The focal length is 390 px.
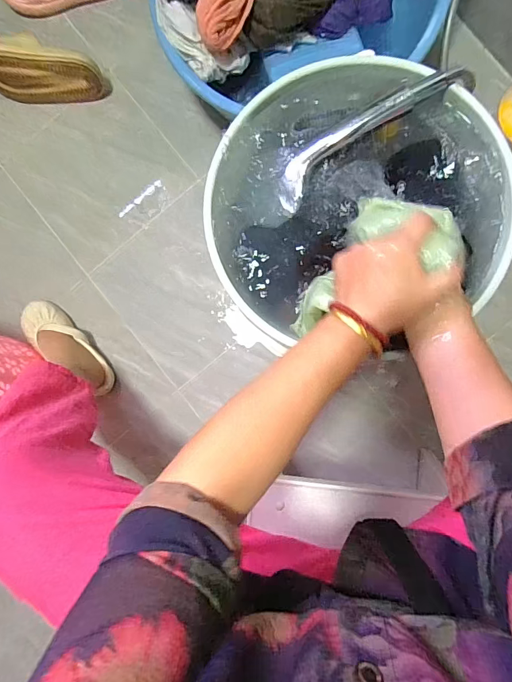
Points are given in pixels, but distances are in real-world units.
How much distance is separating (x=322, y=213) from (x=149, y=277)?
470 millimetres

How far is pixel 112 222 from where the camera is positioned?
2.697 feet

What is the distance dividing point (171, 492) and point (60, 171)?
32.83 inches

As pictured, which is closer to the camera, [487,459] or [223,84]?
[487,459]

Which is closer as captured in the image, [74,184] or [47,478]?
[47,478]

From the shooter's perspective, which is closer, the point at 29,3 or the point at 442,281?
the point at 442,281

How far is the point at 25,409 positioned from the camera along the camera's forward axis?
49.2 cm

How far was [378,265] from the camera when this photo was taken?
318 millimetres

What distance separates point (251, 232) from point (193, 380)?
1.369 feet

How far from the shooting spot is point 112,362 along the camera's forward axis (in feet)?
2.655

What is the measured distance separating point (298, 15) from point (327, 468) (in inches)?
31.13

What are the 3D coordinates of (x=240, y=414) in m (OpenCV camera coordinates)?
(-0.012, 0.057, 0.305)

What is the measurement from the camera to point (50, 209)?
33.14 inches

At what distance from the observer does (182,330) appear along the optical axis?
0.804m

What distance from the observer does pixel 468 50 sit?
75.7cm

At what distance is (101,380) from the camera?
776 millimetres

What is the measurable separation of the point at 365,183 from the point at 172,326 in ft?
1.654

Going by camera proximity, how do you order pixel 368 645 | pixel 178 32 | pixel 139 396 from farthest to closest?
pixel 139 396, pixel 178 32, pixel 368 645

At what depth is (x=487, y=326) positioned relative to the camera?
771 millimetres

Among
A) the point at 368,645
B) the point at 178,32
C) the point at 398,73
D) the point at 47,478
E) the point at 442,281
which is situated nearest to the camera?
the point at 368,645

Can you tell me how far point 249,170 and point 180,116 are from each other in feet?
1.612

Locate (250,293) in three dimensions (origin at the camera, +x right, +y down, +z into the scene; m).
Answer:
(-0.006, -0.055, 0.448)

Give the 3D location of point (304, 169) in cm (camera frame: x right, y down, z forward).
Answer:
(5.8, -20.4, 45.5)
